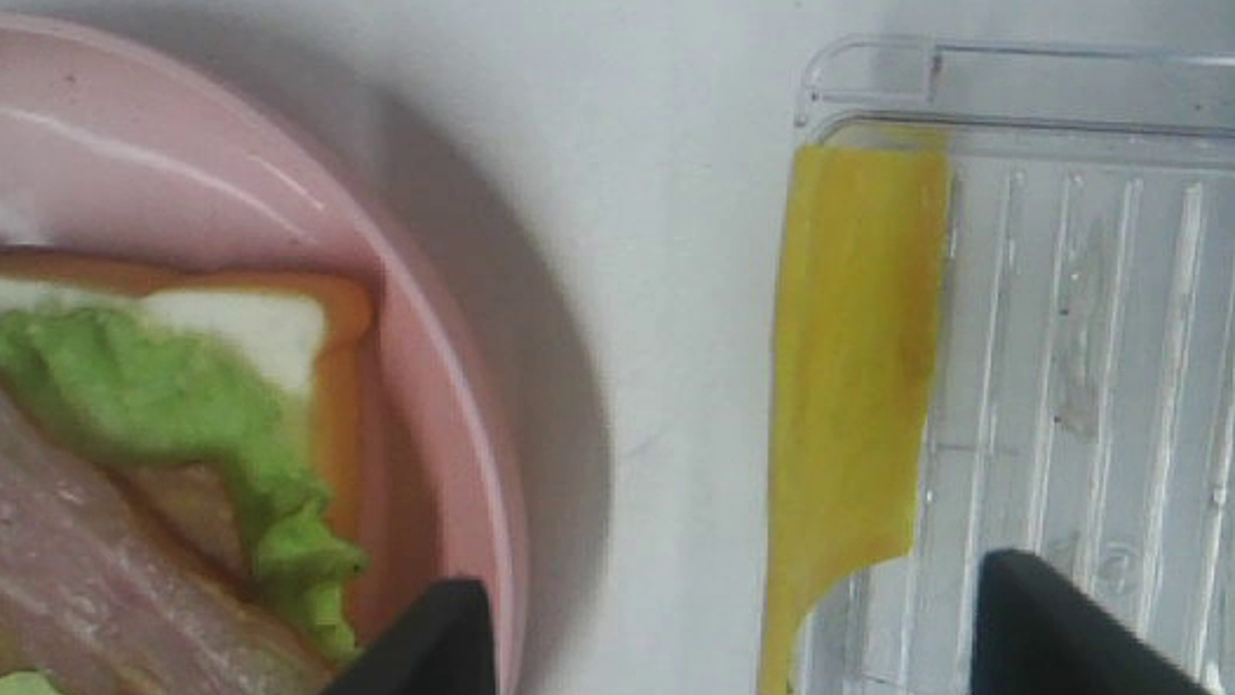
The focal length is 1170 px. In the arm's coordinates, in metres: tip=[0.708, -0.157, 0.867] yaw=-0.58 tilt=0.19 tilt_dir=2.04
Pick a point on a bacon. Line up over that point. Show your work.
Bacon: pixel (78, 592)
Going straight down, the gripper lands at: (765, 461)
Error right in the picture ≈ -0.135 m
Error up in the picture ≈ -0.046 m
Picture right, in the arm's axes = (cos(yaw), sin(yaw)) = (cos(-0.58), sin(-0.58)) = (0.836, -0.548)
Picture up, in the arm's axes = (-sin(yaw), cos(yaw)) = (0.548, 0.836)
Move = error right * picture right + error up * picture up = -0.135 * (0.836, -0.548) + (-0.046) * (0.548, 0.836) = (-0.138, 0.036) m
New position = tip + move = (0.708, -0.157) + (-0.138, 0.036) = (0.570, -0.121) m
Distance to move = sqrt((-0.138)^2 + 0.036^2) = 0.143 m
Lined up already (within 0.02 m)? 0.143 >= 0.02, so no
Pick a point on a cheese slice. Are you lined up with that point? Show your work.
Cheese slice: pixel (865, 221)
Going straight down, the gripper lands at: (765, 461)
Error right in the picture ≈ 0.012 m
Error up in the picture ≈ 0.031 m
Picture right, in the arm's axes = (cos(yaw), sin(yaw)) = (cos(-0.58), sin(-0.58)) = (0.836, -0.548)
Picture up, in the arm's axes = (-sin(yaw), cos(yaw)) = (0.548, 0.836)
Move = error right * picture right + error up * picture up = 0.012 * (0.836, -0.548) + 0.031 * (0.548, 0.836) = (0.027, 0.019) m
New position = tip + move = (0.708, -0.157) + (0.027, 0.019) = (0.735, -0.138) m
Distance to move = sqrt(0.027^2 + 0.019^2) = 0.033 m
Lined up (within 0.02 m)? 0.033 >= 0.02, so no
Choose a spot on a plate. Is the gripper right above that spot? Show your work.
Plate: pixel (104, 146)
Going straight down, the gripper lands at: (765, 461)
Error right in the picture ≈ -0.142 m
Error up in the picture ≈ 0.035 m
Picture right, in the arm's axes = (cos(yaw), sin(yaw)) = (cos(-0.58), sin(-0.58)) = (0.836, -0.548)
Picture up, in the arm's axes = (-sin(yaw), cos(yaw)) = (0.548, 0.836)
Move = error right * picture right + error up * picture up = -0.142 * (0.836, -0.548) + 0.035 * (0.548, 0.836) = (-0.100, 0.107) m
New position = tip + move = (0.708, -0.157) + (-0.100, 0.107) = (0.608, -0.050) m
Distance to move = sqrt((-0.100)^2 + 0.107^2) = 0.146 m
Lined up (within 0.02 m)? 0.146 >= 0.02, so no
